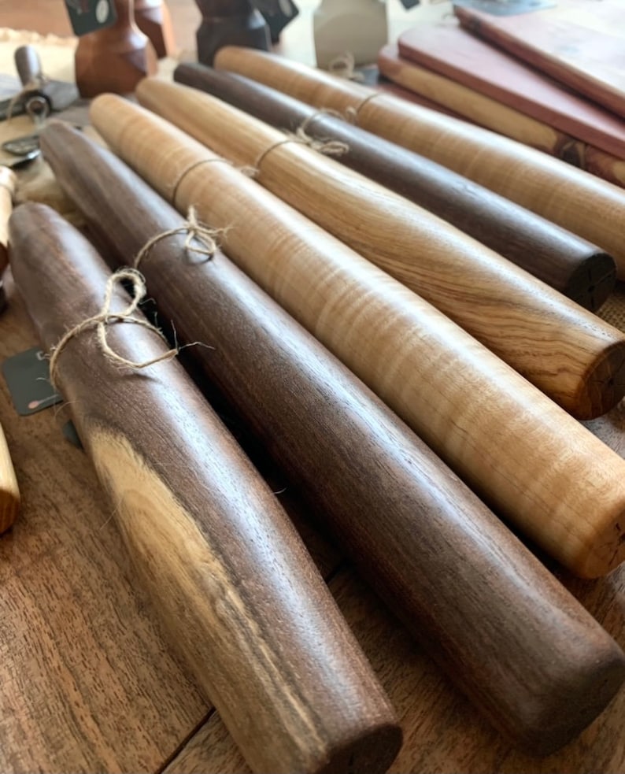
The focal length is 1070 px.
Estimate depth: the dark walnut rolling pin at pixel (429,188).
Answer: 77.7 cm
